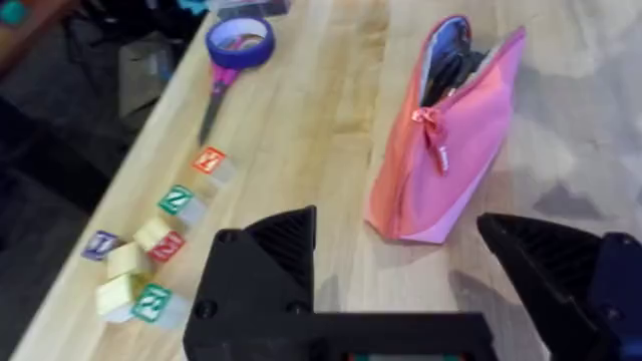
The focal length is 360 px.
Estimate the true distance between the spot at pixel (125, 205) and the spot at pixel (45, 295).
1418 mm.
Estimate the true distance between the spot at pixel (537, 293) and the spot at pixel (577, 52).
373 mm.
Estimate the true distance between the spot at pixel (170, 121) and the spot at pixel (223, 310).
436 mm.
